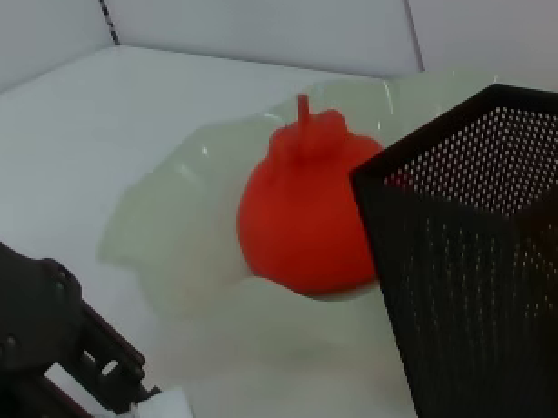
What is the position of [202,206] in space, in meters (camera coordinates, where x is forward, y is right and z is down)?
(0.545, -0.038, -0.001)

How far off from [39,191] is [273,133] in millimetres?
222

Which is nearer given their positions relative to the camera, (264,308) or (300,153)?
(264,308)

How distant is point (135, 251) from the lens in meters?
0.505

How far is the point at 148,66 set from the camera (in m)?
0.927

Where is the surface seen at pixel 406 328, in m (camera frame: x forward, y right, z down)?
(0.365, 0.042, 0.039)

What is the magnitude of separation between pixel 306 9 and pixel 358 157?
301 mm

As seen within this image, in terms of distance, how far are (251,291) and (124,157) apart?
0.351 metres

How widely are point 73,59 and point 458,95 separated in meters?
0.534

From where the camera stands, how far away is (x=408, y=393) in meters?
0.424

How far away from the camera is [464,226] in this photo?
313mm

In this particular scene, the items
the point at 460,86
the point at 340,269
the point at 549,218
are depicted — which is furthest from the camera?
the point at 460,86

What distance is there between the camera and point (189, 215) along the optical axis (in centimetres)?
54.0

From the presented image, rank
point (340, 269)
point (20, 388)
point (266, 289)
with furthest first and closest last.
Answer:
point (340, 269), point (266, 289), point (20, 388)

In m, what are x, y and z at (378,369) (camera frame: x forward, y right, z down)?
(0.442, 0.040, 0.064)

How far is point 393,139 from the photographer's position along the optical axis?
0.561 metres

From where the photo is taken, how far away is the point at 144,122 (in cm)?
79.6

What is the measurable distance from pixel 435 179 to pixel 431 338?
0.177ft

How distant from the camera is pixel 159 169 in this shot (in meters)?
0.552

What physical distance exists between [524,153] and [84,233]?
33.7 cm

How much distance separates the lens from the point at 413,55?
711mm

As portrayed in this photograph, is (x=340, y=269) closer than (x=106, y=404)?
No

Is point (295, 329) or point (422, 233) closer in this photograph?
point (422, 233)
